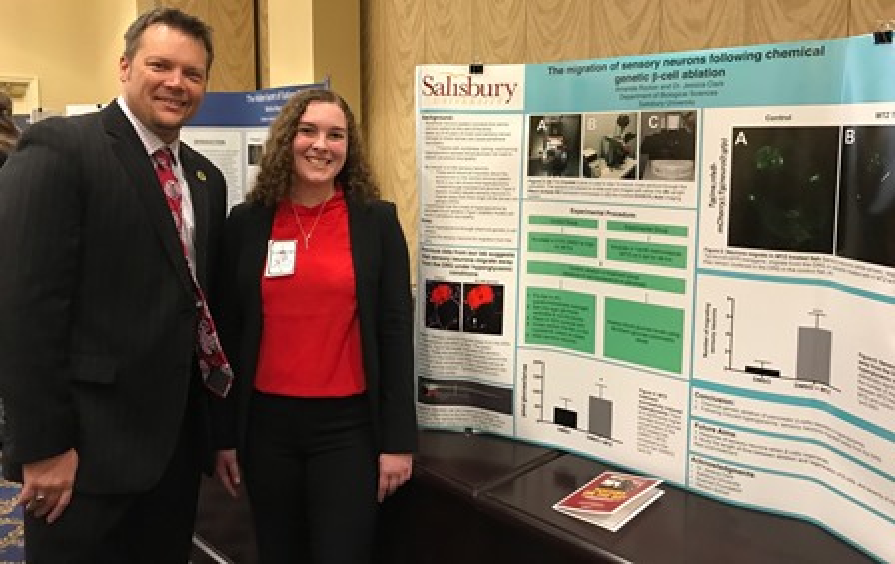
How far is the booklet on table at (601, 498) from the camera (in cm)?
172.6
